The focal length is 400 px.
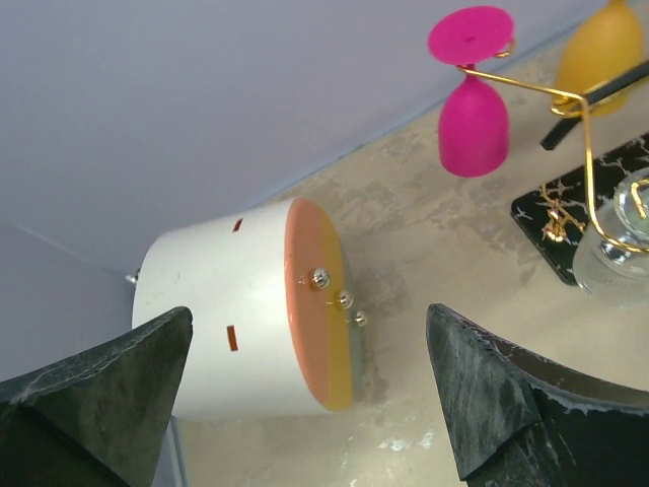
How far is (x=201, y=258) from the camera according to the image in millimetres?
380

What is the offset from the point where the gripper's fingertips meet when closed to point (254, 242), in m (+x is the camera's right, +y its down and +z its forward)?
(-0.062, -0.028, 0.219)

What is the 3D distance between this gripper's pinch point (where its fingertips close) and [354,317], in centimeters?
36.2

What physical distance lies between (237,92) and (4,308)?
40.4 centimetres

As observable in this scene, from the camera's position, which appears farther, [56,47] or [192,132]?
[192,132]

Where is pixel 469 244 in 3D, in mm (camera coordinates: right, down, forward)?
(201, -4, 568)

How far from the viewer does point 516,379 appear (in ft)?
0.26

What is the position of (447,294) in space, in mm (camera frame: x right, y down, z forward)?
(164, 66, 547)

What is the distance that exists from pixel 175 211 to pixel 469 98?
1.634 feet

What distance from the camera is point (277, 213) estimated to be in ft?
1.26

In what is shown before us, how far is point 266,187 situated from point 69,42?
0.35 metres

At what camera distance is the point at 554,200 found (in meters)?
0.54

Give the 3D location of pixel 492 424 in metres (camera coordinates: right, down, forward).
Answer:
(0.038, 0.041, 0.091)

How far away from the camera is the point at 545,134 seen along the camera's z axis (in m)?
0.60

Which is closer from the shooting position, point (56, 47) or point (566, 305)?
point (56, 47)

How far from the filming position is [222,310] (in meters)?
0.35

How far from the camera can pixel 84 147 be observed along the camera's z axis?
0.53 m

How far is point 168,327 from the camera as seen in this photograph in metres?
0.13

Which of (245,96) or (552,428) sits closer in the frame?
(552,428)

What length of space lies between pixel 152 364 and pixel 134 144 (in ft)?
1.71

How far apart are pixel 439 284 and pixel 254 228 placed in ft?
0.97

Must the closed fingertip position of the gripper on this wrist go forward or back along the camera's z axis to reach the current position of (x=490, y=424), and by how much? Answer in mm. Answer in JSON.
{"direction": "back", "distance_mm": 56}

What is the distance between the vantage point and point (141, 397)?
107 mm

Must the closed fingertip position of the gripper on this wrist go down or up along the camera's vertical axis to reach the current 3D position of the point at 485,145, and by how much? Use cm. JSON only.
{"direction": "up", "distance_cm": 13.7}

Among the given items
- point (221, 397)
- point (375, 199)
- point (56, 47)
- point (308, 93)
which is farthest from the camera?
point (375, 199)

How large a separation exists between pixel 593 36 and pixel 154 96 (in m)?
0.51

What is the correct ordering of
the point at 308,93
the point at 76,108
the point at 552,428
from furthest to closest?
1. the point at 308,93
2. the point at 76,108
3. the point at 552,428
